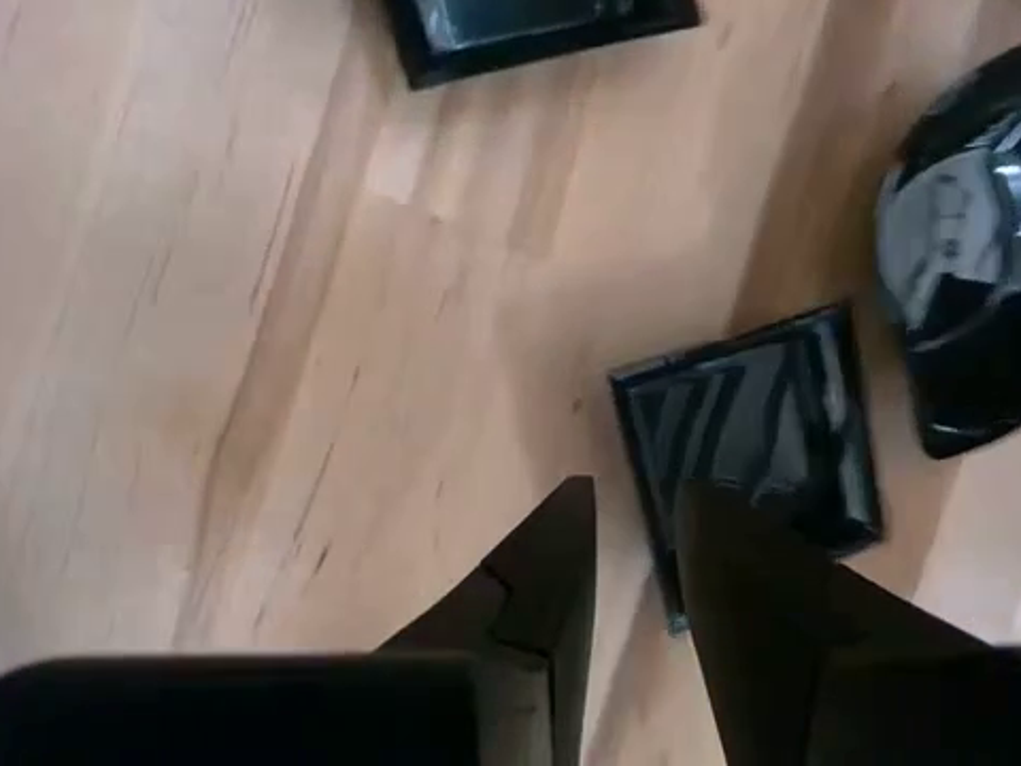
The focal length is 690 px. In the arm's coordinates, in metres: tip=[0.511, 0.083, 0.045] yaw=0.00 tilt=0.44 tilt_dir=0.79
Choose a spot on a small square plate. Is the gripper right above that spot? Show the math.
Small square plate: at (758, 426)
Where the gripper would land: (559, 457)
Error right in the image: about 0.047 m
Error up in the image: about 0.006 m
Image right, in the arm's axes = (cos(yaw), sin(yaw)) = (cos(0.00), sin(0.00)) = (1.000, 0.000)
Image up, in the arm's axes = (-sin(yaw), cos(yaw)) = (0.000, 1.000)
Move = error right * image right + error up * image up = 0.047 * (1.000, 0.000) + 0.006 * (0.000, 1.000) = (0.047, 0.006) m
New position = tip + move = (0.511, 0.083) + (0.047, 0.006) = (0.558, 0.089) m
Length of the move = sqrt(0.047^2 + 0.006^2) = 0.047 m
Lined up (within 0.02 m)? 0.047 >= 0.02, so no
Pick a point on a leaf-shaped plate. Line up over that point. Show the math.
Leaf-shaped plate: at (1011, 235)
Where the gripper would land: (559, 457)
Error right in the image: about 0.108 m
Error up in the image: about 0.052 m
Image right, in the arm's axes = (cos(yaw), sin(yaw)) = (cos(0.00), sin(0.00)) = (1.000, 0.000)
Image up, in the arm's axes = (-sin(yaw), cos(yaw)) = (0.000, 1.000)
Move = error right * image right + error up * image up = 0.108 * (1.000, 0.000) + 0.052 * (0.000, 1.000) = (0.108, 0.052) m
New position = tip + move = (0.511, 0.083) + (0.108, 0.052) = (0.619, 0.135) m
Length of the move = sqrt(0.108^2 + 0.052^2) = 0.120 m
Already lined up (within 0.02 m)? 0.120 >= 0.02, so no
